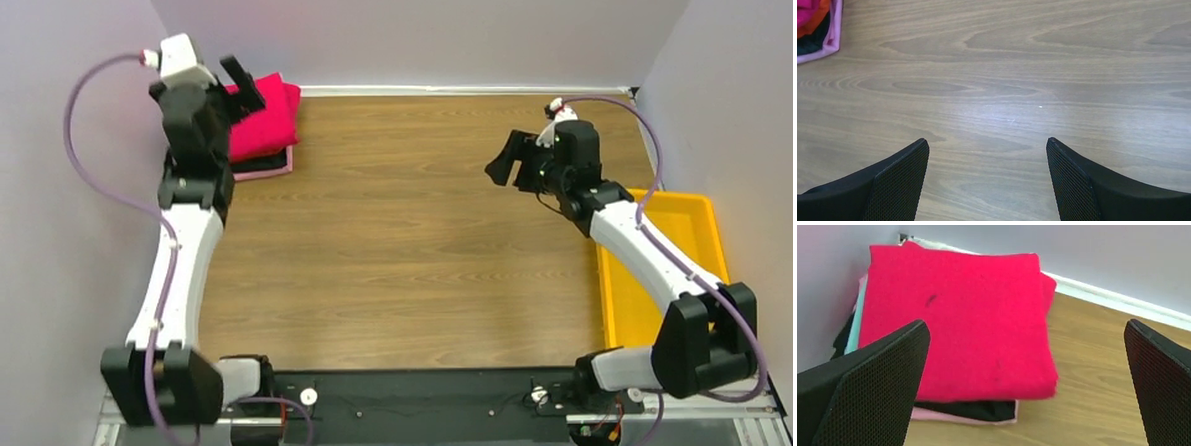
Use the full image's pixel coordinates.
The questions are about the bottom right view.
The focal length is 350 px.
whats the distance gripper tips -> the large crimson cloth t-shirt located at (962, 325)
Distance from the fingertips to the large crimson cloth t-shirt located at (962, 325): 28.9 centimeters.
What's the horizontal offset of the thin cyan folded t-shirt located at (857, 314) from the tool tip in this view?
Compared with the fingertips, the thin cyan folded t-shirt located at (857, 314) sits off to the side by 21.8 centimeters left.
my fingertips and the black folded t-shirt located at (966, 408), less than 13 centimeters apart? (Y/N)
N
